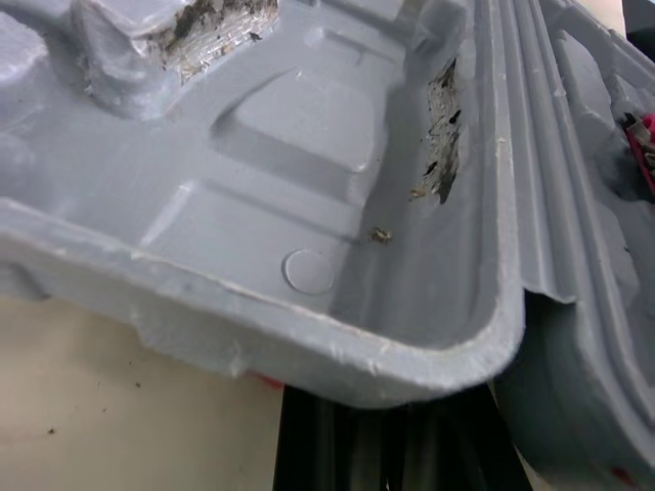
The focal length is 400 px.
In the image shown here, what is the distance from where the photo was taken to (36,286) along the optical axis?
0.064 m

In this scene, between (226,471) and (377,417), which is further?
(226,471)

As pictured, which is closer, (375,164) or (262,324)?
(262,324)

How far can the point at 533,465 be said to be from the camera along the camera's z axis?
0.219 feet

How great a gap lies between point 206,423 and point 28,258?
2.27 inches

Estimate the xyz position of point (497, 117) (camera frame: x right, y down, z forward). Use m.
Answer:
(0.033, -0.026, 0.080)

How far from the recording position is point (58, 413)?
0.087 meters

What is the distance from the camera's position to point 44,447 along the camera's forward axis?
0.275 ft

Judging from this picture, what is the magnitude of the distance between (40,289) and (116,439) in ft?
0.140

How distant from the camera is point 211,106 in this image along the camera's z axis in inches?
3.63

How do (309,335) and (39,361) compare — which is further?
(39,361)

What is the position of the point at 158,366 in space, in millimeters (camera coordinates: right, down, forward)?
(-42, 29, 97)

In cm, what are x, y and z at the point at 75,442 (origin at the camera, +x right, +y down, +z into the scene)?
(-5.5, 4.3, 8.6)

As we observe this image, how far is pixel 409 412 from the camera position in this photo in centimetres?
6.3

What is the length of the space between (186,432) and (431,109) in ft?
0.342

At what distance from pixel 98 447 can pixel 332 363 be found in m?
0.067

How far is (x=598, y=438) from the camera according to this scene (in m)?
0.061

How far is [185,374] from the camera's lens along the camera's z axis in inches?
3.85

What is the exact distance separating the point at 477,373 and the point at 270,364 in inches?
1.15

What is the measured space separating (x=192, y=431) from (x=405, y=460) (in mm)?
55

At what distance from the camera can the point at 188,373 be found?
3.86 inches
